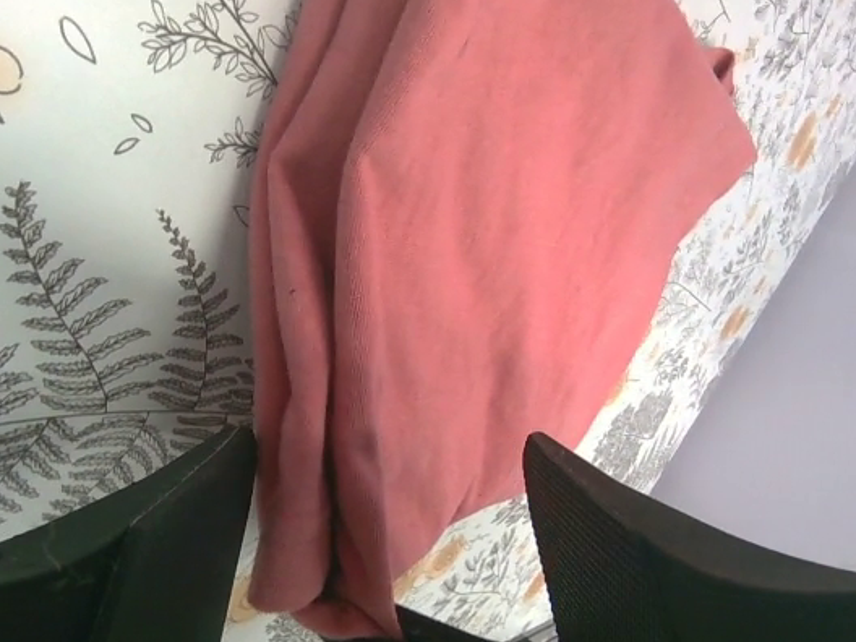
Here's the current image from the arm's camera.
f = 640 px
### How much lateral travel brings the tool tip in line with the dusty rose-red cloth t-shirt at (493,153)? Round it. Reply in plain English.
From here, 1in right.

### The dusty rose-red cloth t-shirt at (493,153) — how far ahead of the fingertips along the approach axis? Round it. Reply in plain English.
About 3in.

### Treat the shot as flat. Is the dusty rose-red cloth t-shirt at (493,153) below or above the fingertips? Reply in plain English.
In the shot, the dusty rose-red cloth t-shirt at (493,153) is above the fingertips.

